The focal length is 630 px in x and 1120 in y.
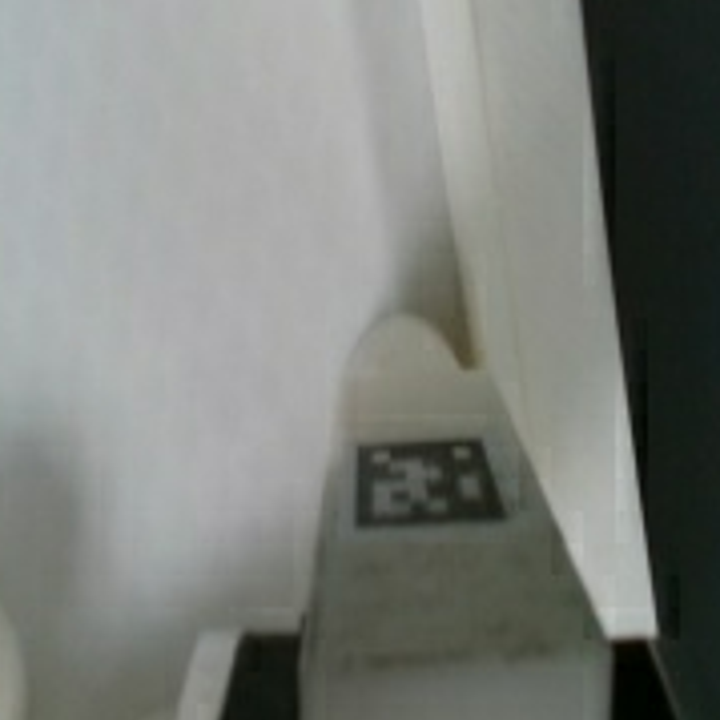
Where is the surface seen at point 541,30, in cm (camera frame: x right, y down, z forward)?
(3.5, -3.6, 12.1)

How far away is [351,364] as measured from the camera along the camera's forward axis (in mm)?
151

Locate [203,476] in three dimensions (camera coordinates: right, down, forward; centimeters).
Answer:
(-3.7, 1.6, 15.5)

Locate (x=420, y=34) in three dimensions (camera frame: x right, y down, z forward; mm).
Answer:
(14, -42, 145)

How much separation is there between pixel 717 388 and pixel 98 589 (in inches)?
6.16

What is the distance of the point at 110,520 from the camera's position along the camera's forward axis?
0.510ft

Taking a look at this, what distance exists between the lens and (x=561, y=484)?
13.2 centimetres

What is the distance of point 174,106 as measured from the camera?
0.146 meters

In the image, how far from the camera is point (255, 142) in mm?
147

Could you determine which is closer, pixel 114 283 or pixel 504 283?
pixel 504 283

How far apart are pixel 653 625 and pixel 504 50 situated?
0.078 meters

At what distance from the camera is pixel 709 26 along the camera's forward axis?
0.148 metres

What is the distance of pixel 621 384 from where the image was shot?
0.130 metres

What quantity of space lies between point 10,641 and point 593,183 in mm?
144

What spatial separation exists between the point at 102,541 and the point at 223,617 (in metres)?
0.030

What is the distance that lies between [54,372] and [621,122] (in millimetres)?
138

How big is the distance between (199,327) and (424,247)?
54 mm

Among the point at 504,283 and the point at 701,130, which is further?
the point at 701,130

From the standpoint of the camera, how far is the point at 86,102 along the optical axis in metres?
0.145

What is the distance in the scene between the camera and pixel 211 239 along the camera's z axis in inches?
5.87
